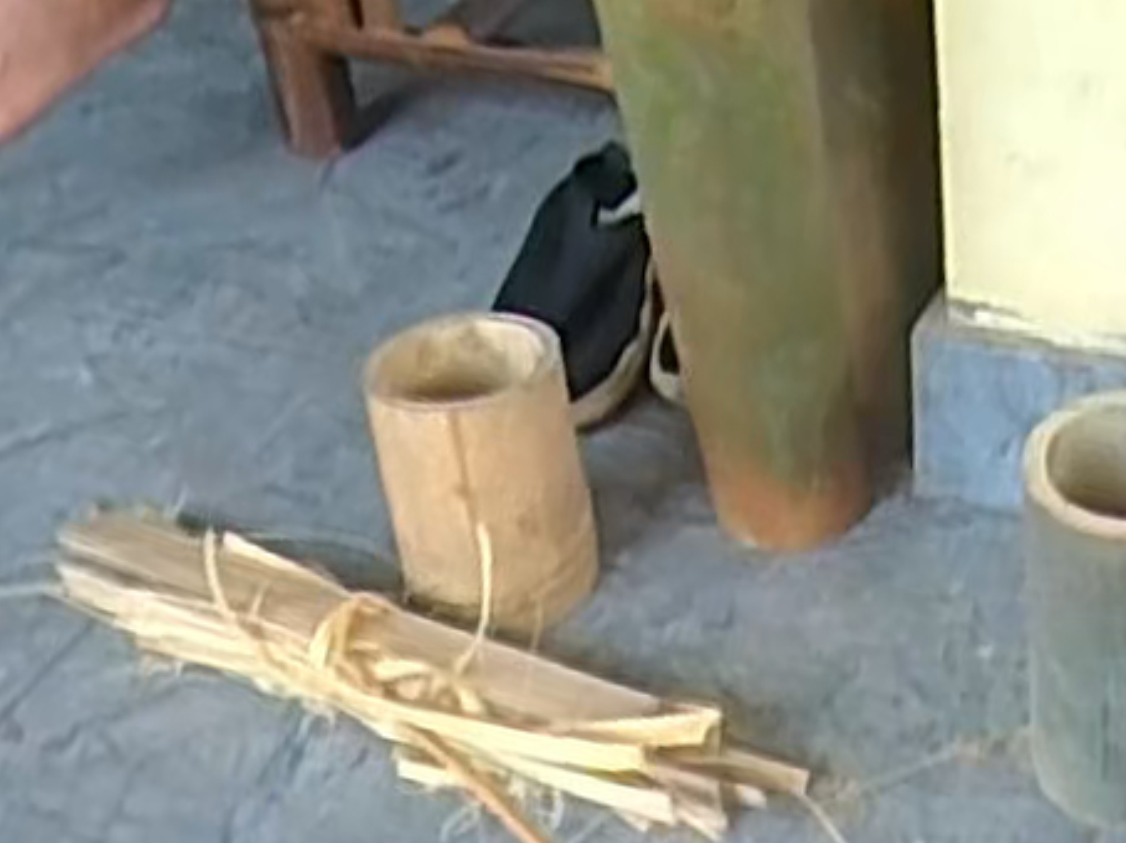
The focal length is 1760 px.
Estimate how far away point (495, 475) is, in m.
0.803
